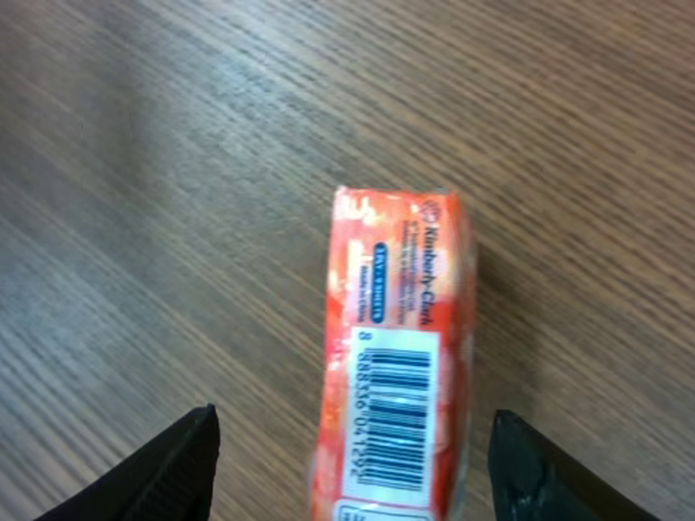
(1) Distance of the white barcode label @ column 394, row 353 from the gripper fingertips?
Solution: Estimated at 2.2 centimeters.
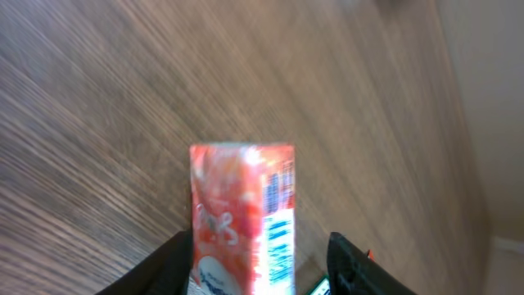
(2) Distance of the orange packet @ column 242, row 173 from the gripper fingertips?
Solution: Estimated at 2.6 centimeters.
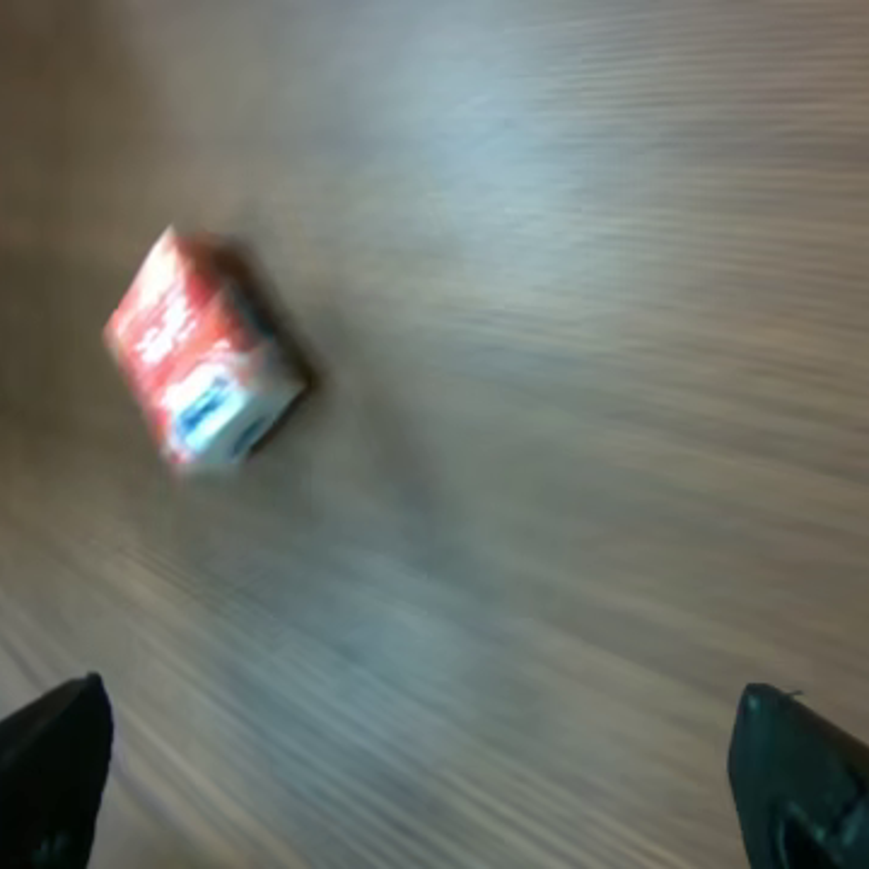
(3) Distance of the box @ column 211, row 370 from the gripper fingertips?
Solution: Estimated at 19.3 centimeters.
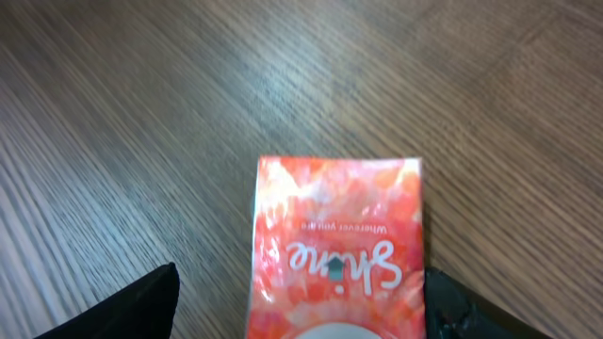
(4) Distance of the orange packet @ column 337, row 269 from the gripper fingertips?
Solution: Estimated at 1.5 centimeters.
